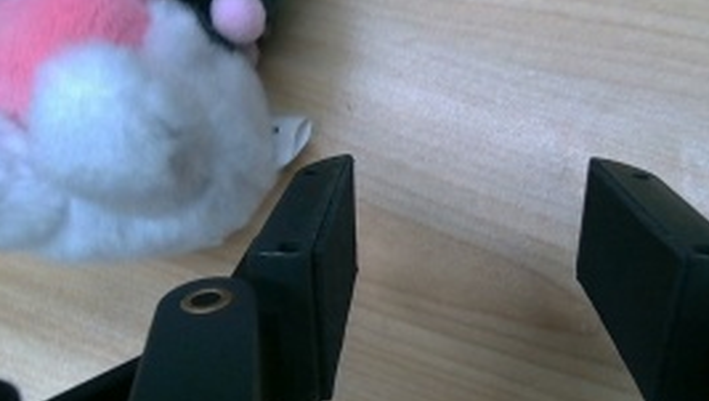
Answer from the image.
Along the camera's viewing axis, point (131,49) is 90 mm out.
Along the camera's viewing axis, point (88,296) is 133 mm out.
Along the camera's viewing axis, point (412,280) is 121 mm out.
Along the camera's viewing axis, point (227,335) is 66 mm out.
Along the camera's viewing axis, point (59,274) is 135 mm out.
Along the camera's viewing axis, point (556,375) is 111 mm out.
